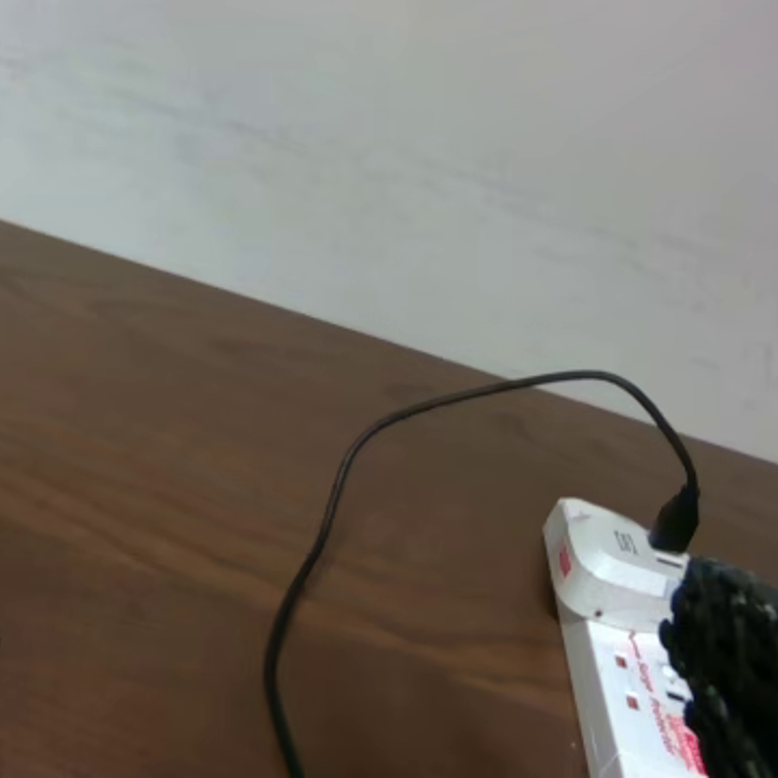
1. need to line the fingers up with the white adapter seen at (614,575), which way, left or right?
right
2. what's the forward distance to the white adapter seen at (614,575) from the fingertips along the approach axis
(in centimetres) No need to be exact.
18
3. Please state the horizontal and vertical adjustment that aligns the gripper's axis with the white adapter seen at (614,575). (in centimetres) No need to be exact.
14 right and 14 down
